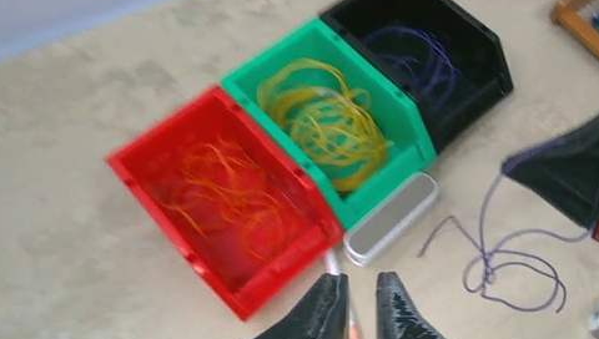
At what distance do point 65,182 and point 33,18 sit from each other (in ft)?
0.651

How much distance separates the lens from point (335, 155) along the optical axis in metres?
0.540

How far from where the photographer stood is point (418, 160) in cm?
51.3

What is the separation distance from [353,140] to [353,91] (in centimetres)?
5.2

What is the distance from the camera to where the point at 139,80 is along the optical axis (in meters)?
0.629

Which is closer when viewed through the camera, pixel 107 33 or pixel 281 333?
pixel 281 333

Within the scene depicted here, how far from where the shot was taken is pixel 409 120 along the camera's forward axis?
50.1cm

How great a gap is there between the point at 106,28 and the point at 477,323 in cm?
52.5

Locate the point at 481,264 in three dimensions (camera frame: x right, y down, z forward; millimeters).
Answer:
(177, 93, 500)

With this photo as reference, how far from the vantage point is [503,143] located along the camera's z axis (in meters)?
0.555

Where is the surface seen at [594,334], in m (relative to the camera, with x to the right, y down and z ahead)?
(0.273, 0.154, 0.454)

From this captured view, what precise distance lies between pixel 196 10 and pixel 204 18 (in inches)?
0.59

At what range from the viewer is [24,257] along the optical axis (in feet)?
1.794

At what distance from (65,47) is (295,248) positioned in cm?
37.3

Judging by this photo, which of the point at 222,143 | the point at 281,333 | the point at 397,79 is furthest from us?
the point at 222,143

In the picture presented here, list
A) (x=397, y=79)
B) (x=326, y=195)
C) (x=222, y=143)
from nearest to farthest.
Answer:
(x=326, y=195), (x=397, y=79), (x=222, y=143)

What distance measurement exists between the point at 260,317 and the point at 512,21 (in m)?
0.451

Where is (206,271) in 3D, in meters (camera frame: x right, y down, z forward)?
(-0.072, 0.081, 0.442)

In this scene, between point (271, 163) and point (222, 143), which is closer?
point (271, 163)

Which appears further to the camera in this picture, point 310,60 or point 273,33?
point 273,33

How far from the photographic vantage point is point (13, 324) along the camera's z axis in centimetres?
51.9

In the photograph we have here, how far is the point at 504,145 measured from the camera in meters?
0.554

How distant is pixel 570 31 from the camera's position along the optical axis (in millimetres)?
613
